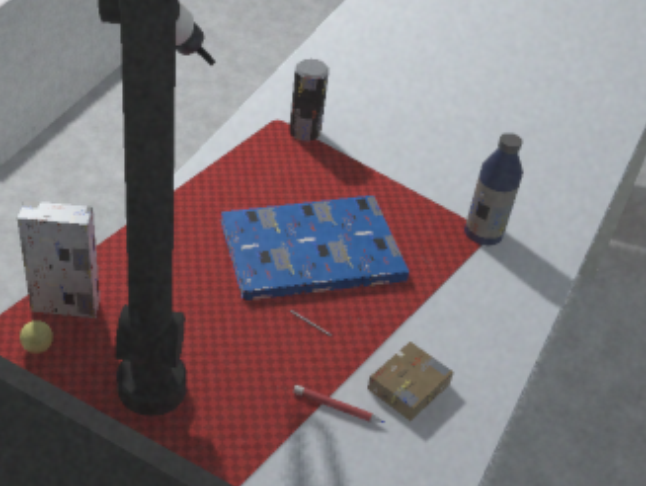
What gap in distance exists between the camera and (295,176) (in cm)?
156.9

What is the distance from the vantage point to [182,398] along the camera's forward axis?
1232 millimetres

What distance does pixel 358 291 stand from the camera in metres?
1.408

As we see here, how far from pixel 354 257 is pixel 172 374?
1.112 ft

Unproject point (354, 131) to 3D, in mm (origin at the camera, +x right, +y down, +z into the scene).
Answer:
(52, -187, 1669)

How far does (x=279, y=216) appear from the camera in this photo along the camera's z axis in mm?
1472

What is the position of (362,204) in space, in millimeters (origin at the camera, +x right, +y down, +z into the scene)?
(58, -59, 1509)

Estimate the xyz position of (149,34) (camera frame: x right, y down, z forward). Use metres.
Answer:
(-0.156, -0.189, 0.871)

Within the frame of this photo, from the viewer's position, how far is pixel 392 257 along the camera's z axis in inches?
56.51

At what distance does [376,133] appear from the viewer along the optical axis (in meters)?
1.670

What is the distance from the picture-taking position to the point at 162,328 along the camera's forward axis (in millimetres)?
1137

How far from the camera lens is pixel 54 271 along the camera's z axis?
4.117 feet

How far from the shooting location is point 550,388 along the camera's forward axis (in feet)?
7.886

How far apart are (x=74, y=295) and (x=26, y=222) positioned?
0.139 m
